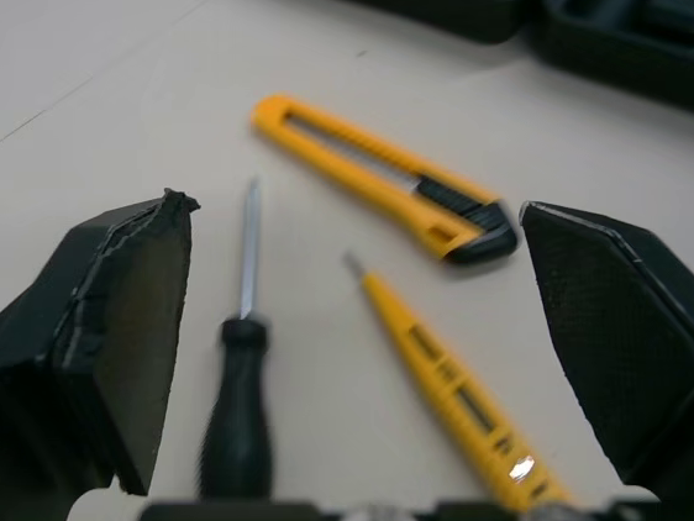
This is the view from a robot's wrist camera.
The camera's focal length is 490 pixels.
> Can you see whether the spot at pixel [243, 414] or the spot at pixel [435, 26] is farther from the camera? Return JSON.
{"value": "spot at pixel [435, 26]"}
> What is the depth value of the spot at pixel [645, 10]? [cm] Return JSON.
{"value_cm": 22.8}
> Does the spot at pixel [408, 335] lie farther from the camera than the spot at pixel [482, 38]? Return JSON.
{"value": false}
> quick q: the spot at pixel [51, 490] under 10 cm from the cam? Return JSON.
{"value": true}
